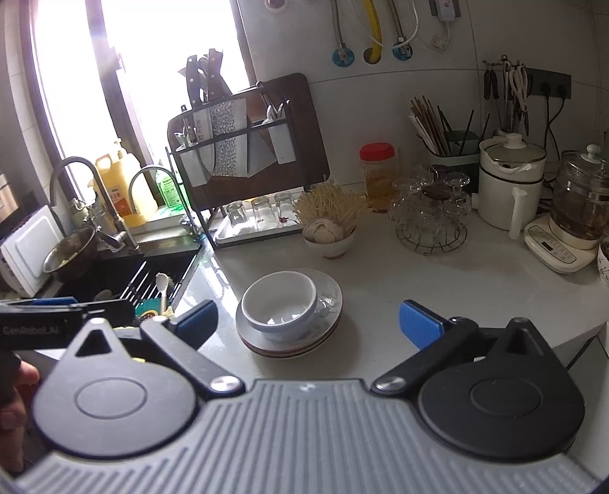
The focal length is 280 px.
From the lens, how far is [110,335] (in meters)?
0.065

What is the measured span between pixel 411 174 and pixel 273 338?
1.471 feet

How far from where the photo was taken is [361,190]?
2.665ft

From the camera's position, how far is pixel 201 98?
536 mm

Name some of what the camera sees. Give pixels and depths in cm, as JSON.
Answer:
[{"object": "plates", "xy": [295, 345], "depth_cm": 39.5}]

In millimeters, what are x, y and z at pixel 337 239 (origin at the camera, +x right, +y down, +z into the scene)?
(56, 6, 557)

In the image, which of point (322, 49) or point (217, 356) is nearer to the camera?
point (217, 356)

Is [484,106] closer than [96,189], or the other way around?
[484,106]

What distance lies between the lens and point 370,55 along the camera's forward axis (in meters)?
0.598

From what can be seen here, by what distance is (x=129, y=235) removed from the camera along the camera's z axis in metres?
0.840

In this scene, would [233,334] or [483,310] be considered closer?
[483,310]

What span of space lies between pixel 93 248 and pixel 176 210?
385 mm

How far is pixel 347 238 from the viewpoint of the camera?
0.562m

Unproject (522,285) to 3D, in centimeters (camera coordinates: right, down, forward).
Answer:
(40.8, 9.3, 42.1)

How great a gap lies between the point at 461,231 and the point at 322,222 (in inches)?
12.94

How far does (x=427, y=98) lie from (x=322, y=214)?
0.436m

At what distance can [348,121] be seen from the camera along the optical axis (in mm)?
706

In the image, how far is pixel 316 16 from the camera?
54.5cm
